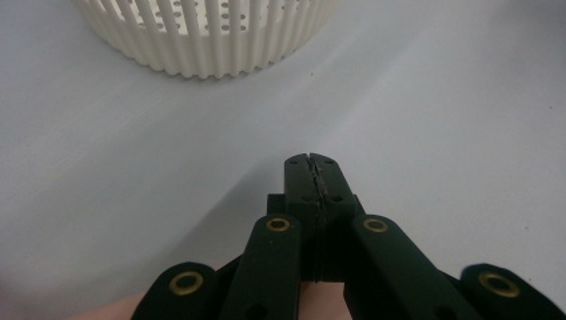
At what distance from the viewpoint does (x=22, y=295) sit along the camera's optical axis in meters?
0.10

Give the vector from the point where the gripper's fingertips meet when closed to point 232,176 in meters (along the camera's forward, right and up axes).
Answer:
(0.011, -0.032, -0.001)

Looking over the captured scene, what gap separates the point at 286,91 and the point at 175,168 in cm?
6.5

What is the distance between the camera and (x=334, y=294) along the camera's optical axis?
90 mm

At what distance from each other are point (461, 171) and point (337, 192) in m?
0.09

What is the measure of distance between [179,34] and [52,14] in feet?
0.30

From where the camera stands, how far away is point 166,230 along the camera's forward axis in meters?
0.11

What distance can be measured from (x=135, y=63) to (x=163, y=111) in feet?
0.10

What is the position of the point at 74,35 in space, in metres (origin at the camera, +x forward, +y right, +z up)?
(0.143, -0.104, 0.062)

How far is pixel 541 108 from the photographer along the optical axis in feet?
0.53

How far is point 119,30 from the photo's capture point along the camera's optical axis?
11.6 cm

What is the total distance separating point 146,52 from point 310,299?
0.385 ft

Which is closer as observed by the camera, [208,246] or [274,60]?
[208,246]

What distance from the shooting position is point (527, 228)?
13.1cm

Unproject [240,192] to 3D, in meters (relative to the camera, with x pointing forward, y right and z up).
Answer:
(0.121, -0.017, -0.014)

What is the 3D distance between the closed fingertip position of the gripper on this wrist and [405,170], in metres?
0.05

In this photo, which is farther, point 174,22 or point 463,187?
point 463,187

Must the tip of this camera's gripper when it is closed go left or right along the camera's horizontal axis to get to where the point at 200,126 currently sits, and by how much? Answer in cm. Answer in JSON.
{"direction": "left", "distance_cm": 4.7}

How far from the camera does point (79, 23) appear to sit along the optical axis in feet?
0.48

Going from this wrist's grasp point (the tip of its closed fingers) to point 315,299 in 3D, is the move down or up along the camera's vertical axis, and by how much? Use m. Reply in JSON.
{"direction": "down", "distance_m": 0.036}

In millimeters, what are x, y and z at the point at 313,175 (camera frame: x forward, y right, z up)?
(91, 10, -5)

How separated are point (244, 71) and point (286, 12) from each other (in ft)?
0.12

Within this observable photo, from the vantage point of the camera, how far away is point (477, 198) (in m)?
0.13

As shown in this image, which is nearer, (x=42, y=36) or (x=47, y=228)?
(x=47, y=228)

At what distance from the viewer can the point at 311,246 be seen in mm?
78
